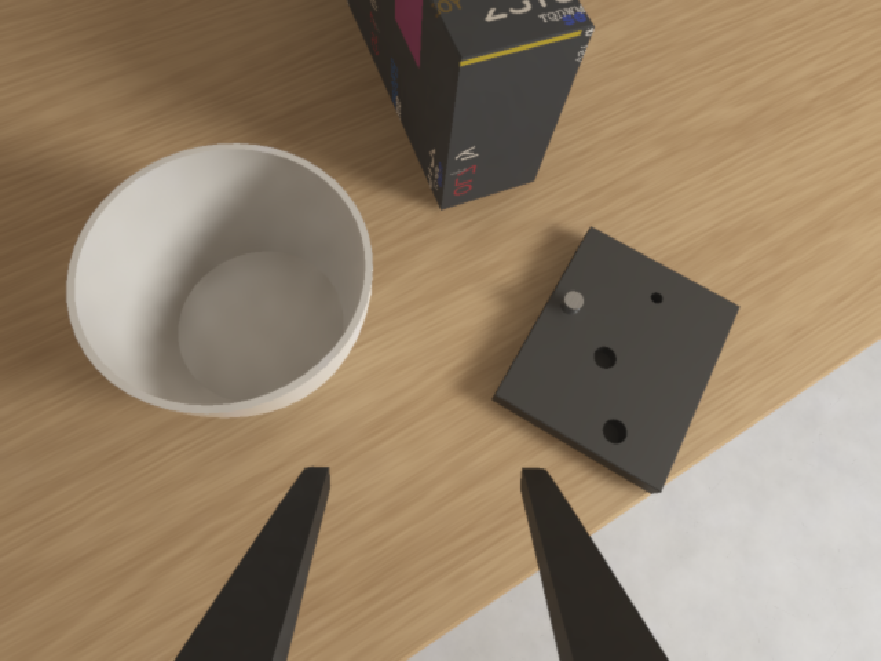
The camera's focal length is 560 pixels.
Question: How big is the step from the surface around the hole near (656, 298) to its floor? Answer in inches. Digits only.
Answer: 0.3

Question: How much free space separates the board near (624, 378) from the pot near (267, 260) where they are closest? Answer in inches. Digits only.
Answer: 2.6

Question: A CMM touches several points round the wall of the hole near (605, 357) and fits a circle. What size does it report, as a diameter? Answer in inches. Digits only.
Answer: 0.4

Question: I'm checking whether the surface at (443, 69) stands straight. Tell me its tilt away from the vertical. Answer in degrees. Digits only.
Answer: 0

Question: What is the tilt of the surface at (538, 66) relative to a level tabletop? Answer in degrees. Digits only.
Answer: 90

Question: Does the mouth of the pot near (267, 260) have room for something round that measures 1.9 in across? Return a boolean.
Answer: true

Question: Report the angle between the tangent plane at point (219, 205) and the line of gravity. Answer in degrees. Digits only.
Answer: 13

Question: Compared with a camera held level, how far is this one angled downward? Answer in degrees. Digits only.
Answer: 70

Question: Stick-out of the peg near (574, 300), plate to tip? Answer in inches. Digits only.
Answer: 0.3

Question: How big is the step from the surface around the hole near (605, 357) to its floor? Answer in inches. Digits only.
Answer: 0.3

